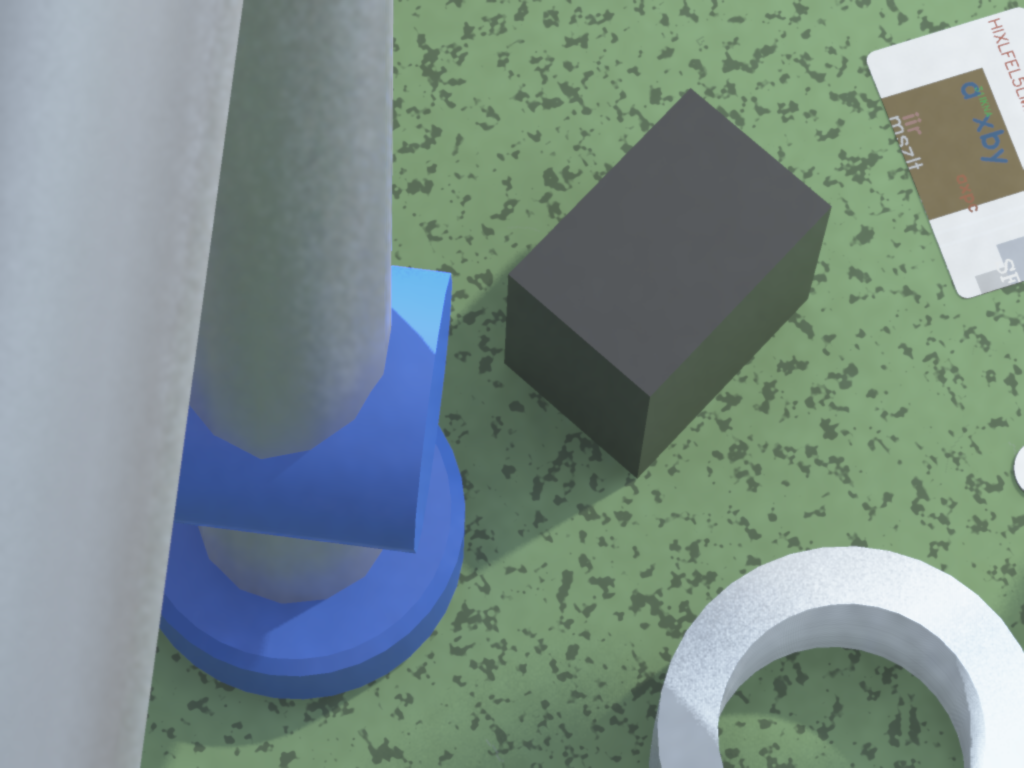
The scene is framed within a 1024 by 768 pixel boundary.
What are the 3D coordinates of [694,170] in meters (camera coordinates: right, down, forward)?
(0.053, -0.061, 1.143)

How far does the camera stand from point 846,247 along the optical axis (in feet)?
4.002

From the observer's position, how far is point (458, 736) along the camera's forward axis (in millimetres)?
1168

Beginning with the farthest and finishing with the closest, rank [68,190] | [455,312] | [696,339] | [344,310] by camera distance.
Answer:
1. [455,312]
2. [696,339]
3. [344,310]
4. [68,190]

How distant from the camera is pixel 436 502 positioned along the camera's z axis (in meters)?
1.155

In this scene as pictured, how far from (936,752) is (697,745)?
0.088 metres

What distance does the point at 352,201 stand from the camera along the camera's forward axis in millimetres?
909

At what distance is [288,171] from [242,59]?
0.052 m

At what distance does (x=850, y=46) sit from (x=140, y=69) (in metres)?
0.725

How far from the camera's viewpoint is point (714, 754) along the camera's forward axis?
3.671 feet

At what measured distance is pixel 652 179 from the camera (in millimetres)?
1142

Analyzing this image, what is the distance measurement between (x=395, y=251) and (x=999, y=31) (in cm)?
20.2

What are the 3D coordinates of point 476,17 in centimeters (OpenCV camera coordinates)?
(-1.1, -11.5, 124.2)

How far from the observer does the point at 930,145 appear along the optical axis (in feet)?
4.036

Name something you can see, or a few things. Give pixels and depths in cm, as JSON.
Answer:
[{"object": "block", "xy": [663, 282], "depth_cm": 113.2}]

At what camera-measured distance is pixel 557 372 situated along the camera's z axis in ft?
3.842

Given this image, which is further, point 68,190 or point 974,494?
point 974,494

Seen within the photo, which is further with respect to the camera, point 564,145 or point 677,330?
point 564,145
